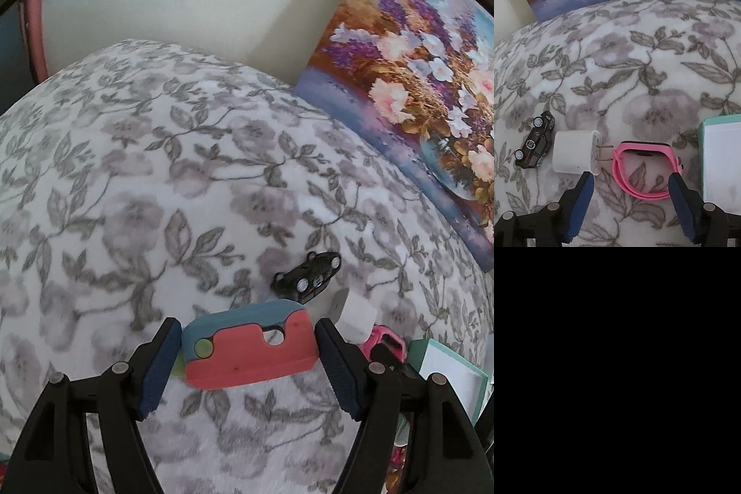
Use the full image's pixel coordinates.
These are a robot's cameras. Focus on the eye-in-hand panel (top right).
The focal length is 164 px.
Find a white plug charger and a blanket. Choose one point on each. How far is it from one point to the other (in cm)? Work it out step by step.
White plug charger: at (573, 153), depth ≈ 13.9 cm
Blanket: at (653, 64), depth ≈ 17.7 cm
Offset across the image ≈ 12.5 cm
Depth offset = 17.7 − 13.9 = 3.8 cm
Distance = √(offset across the image² + depth offset²) = √(12.5² + 3.8²) = 13.1 cm
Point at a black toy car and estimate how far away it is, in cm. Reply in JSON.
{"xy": [536, 141], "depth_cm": 15.2}
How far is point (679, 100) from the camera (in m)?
0.16
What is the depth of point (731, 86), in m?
0.15
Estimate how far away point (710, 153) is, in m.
0.13
